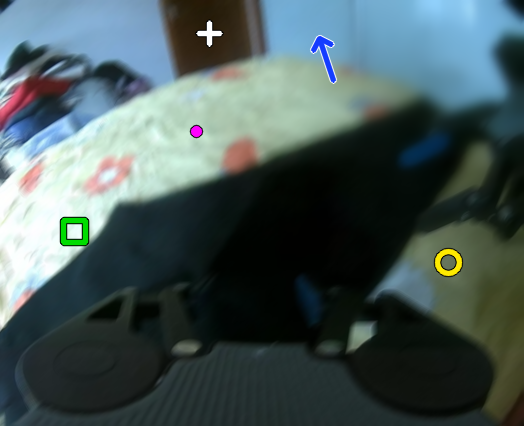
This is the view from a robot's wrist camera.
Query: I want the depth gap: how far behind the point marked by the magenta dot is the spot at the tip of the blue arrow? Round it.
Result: Depth difference is 52 cm.
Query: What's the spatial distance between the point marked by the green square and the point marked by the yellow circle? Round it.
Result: Around 42 cm.
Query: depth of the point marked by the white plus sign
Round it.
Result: Depth: 188 cm.
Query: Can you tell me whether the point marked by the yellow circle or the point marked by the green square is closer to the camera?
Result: The point marked by the yellow circle is closer.
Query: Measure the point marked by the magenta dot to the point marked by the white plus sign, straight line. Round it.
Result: Roughly 233 cm in a straight line.
